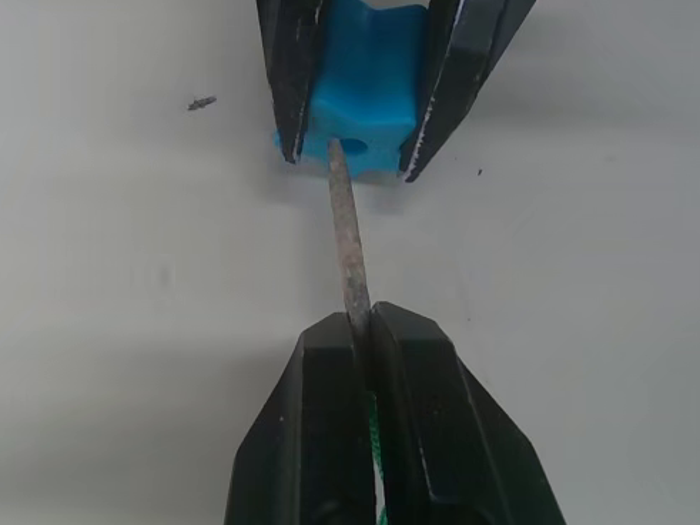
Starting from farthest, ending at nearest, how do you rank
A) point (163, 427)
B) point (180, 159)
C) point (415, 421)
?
point (180, 159)
point (163, 427)
point (415, 421)

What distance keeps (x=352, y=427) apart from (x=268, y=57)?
6.6 cm

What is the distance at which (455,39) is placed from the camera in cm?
9.7

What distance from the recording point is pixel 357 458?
6.1 centimetres

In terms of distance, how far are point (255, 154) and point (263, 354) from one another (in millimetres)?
47

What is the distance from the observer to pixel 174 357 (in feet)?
0.374

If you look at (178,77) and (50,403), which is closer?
(50,403)

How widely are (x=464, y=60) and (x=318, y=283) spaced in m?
0.053

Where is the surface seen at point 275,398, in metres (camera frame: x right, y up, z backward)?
(-0.010, -0.018, -0.073)

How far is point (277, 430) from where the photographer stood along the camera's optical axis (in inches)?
2.68

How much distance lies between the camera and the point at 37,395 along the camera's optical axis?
0.109m

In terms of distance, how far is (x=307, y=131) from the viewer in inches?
4.42

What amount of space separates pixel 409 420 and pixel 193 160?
3.48 inches

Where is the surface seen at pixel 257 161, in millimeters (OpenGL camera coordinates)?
(-22, 23, -131)

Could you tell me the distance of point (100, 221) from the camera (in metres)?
0.123

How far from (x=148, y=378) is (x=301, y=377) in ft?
0.177

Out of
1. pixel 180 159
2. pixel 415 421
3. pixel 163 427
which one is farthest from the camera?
pixel 180 159

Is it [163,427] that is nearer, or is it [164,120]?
[163,427]

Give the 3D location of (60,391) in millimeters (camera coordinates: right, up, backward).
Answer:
(-59, -26, -110)

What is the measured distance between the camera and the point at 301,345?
7.9cm

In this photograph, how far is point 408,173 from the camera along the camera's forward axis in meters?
0.115

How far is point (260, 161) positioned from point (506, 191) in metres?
0.057

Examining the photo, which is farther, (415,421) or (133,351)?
(133,351)
